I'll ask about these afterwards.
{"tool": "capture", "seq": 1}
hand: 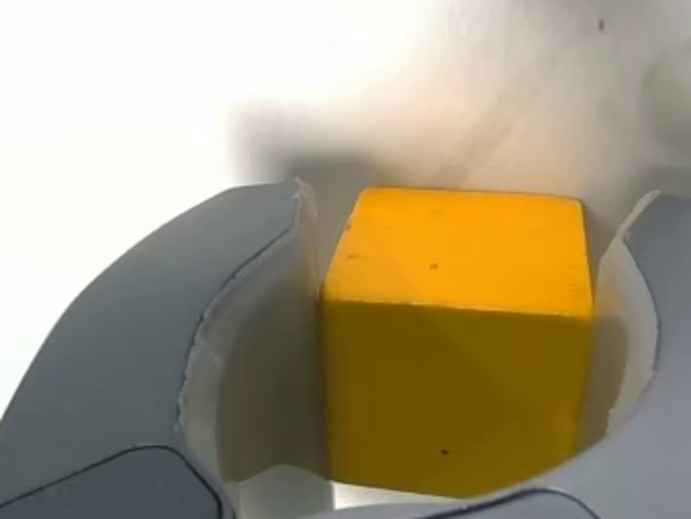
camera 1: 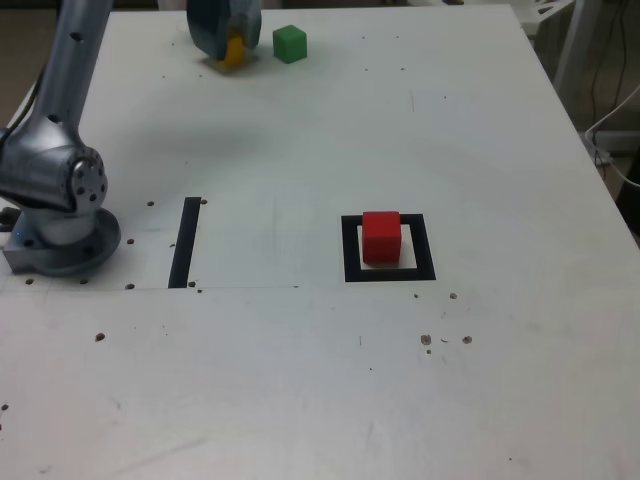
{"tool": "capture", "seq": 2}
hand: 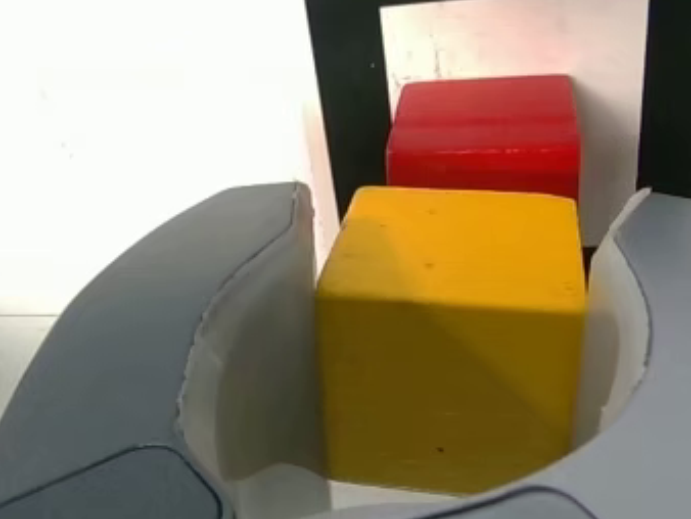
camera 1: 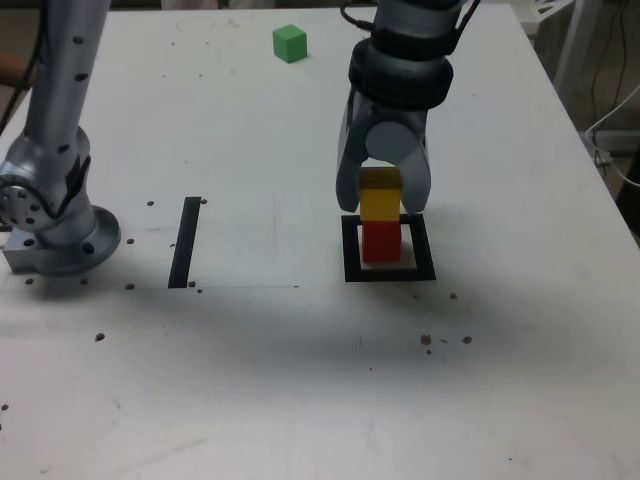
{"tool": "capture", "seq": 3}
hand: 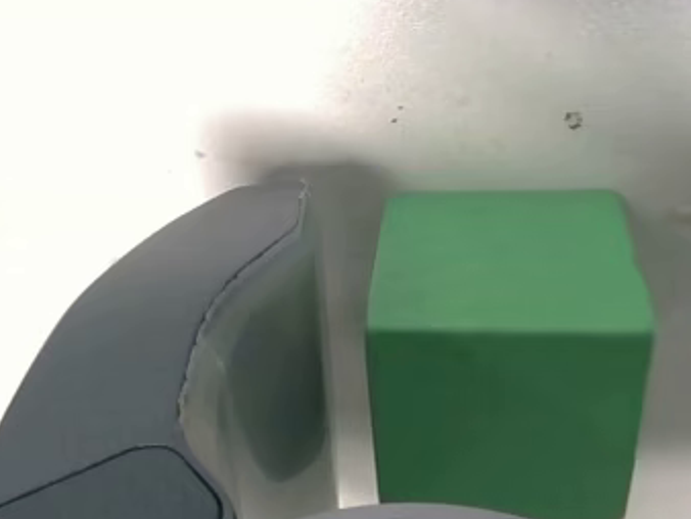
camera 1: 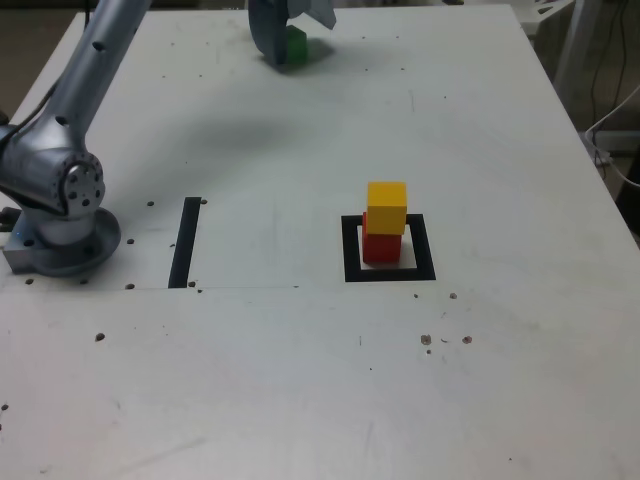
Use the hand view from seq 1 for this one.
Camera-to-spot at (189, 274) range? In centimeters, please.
9.6 centimetres.
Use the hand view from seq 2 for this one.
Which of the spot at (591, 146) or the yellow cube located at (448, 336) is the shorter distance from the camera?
The yellow cube located at (448, 336).
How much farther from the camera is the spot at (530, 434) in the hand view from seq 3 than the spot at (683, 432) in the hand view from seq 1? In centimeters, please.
4.5 centimetres.
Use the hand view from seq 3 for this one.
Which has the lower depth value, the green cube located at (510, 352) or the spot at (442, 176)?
The green cube located at (510, 352).
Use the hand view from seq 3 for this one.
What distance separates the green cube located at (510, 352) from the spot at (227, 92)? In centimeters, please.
6.7 centimetres.
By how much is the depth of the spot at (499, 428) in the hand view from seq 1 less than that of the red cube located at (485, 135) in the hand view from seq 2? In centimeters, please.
4.6 centimetres.
